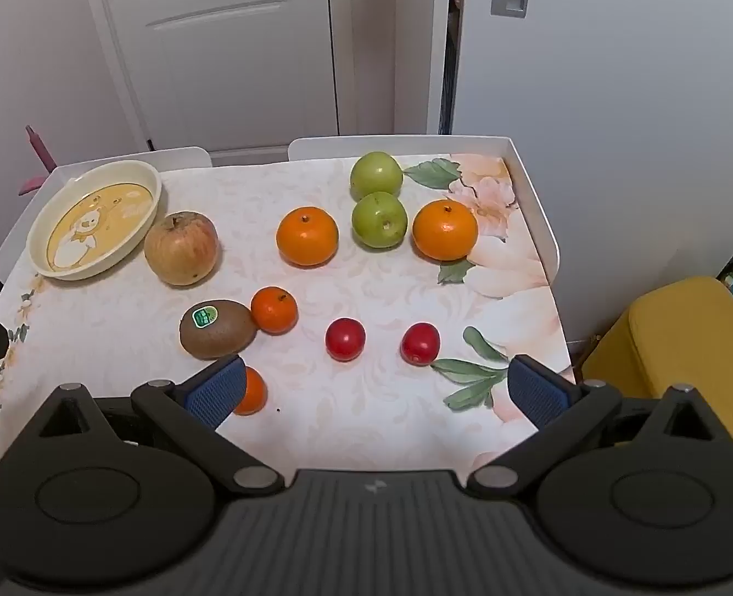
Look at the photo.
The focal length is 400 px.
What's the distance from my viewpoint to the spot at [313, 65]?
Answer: roughly 117.3 cm
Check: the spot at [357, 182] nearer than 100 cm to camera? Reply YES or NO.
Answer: YES
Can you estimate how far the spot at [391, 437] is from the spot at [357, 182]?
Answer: roughly 26.0 cm
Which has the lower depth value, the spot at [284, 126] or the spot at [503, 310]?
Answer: the spot at [503, 310]
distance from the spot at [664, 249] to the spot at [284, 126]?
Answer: roughly 127.1 cm
